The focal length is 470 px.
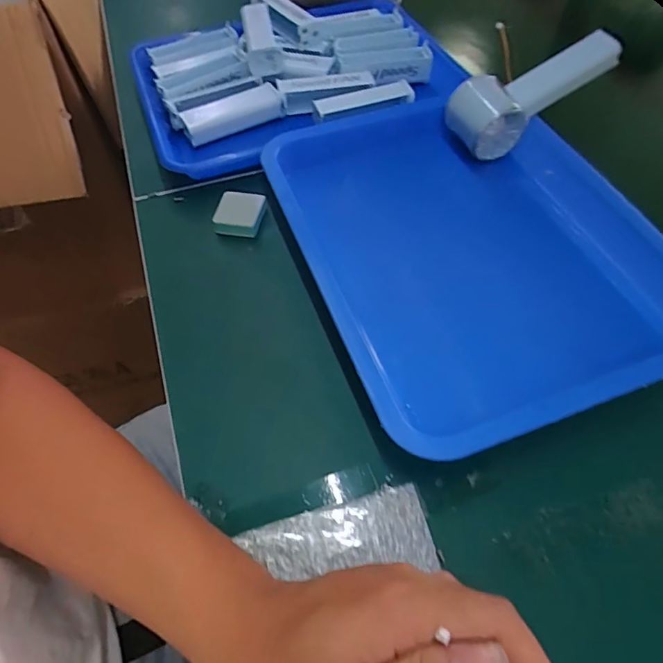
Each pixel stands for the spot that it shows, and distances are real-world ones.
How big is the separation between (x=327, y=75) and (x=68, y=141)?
0.27 metres

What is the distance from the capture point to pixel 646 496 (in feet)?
0.96

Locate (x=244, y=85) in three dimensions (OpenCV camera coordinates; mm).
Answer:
(-92, -261, 502)

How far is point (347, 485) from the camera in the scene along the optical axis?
29.8cm

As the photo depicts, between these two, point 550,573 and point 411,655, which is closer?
point 411,655

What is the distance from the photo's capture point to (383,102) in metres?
0.48

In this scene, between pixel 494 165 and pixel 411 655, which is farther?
pixel 494 165

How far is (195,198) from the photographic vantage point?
44.7 centimetres

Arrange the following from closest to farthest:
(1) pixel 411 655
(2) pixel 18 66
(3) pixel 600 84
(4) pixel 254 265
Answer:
(1) pixel 411 655 → (4) pixel 254 265 → (2) pixel 18 66 → (3) pixel 600 84

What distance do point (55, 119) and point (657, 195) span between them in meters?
1.42

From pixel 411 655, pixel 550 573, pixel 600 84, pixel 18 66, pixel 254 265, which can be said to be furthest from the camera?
pixel 600 84

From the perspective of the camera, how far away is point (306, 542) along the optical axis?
0.910ft

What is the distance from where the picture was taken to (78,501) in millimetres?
245

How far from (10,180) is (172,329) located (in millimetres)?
248

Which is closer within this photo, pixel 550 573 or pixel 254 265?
pixel 550 573

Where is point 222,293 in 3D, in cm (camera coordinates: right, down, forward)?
(-8.9, -3.1, 38.7)

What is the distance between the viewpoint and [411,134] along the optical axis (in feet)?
1.52

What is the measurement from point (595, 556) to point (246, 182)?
0.39 m

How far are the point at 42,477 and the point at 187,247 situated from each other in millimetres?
228

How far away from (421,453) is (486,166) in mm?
321

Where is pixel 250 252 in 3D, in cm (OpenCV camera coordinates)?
(-7.0, -6.8, 40.8)

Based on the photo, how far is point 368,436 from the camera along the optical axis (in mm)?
311

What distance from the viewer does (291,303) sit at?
14.45 inches
